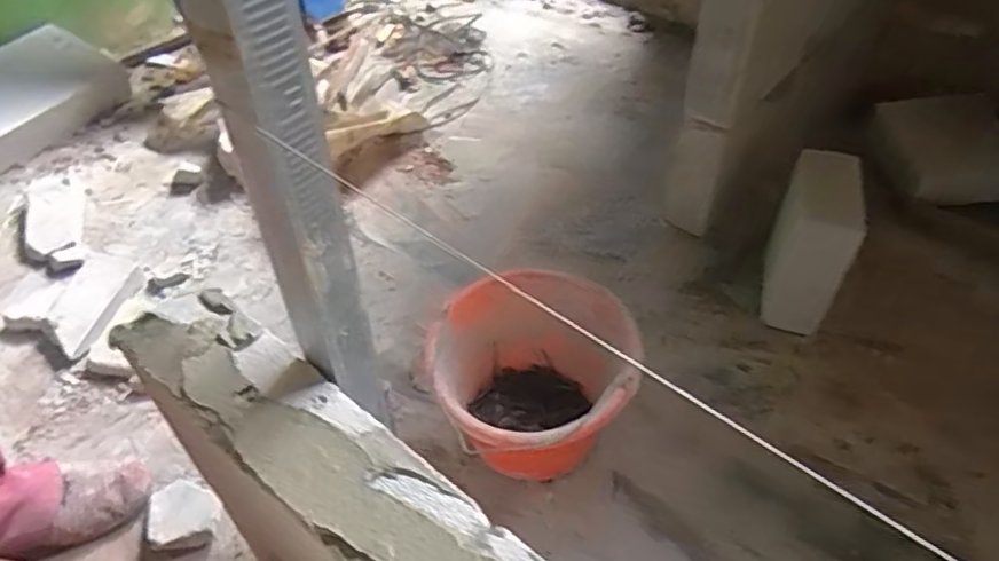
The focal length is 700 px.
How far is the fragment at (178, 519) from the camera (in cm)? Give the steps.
Endpoints: (146, 516), (220, 516)
Real size: about 8.5 cm
Size in pixels = 220 - 146 = 74 px
Depth = focal length * real size / size in pixels = 700 * 8.5 / 74 = 80.4 cm
